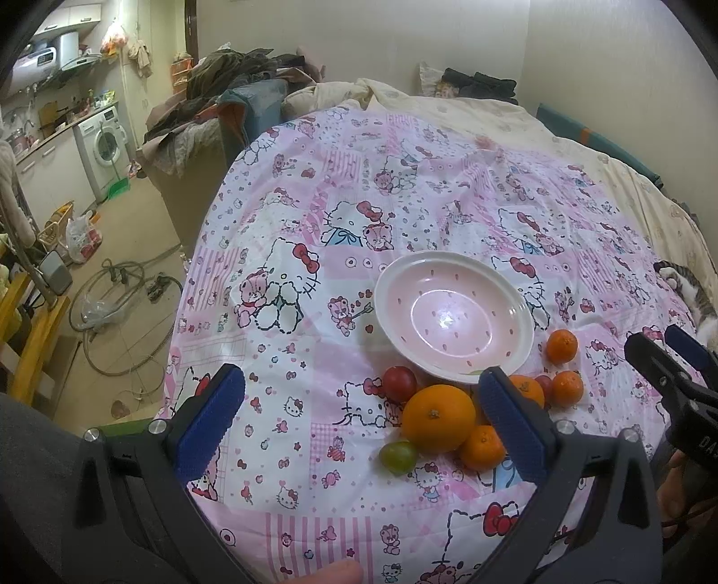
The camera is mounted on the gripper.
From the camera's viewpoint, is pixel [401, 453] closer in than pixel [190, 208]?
Yes
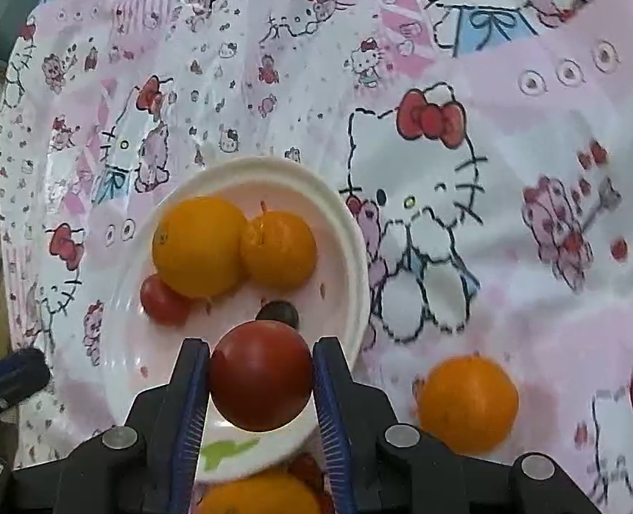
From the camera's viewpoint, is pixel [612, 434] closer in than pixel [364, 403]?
No
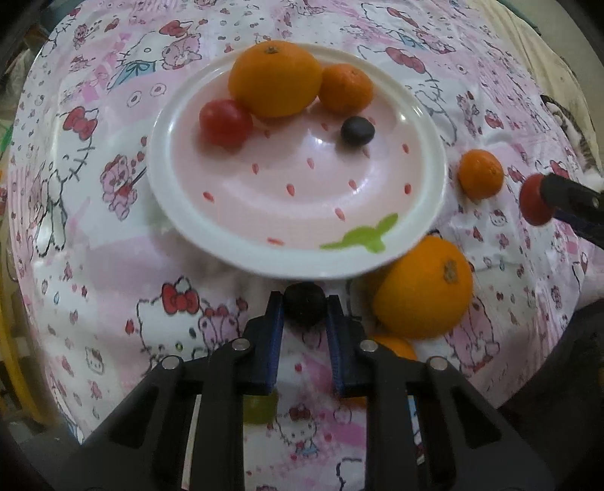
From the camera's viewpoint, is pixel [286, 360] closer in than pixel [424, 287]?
No
